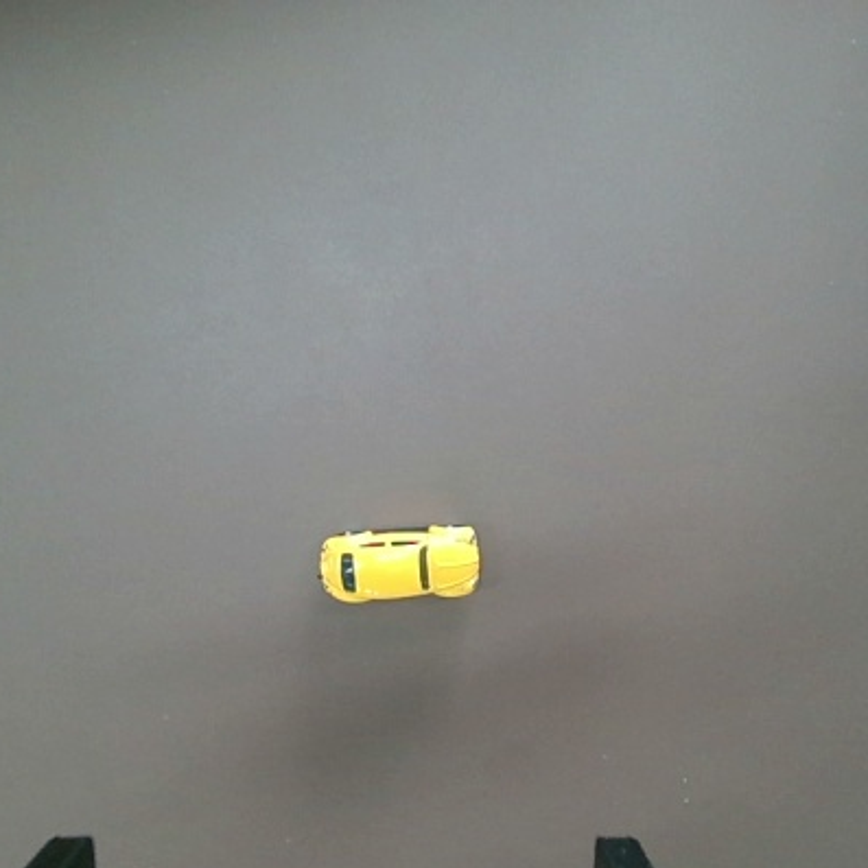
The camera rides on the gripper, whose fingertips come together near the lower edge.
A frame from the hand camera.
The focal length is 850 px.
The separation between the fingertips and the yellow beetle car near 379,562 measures 387 mm.
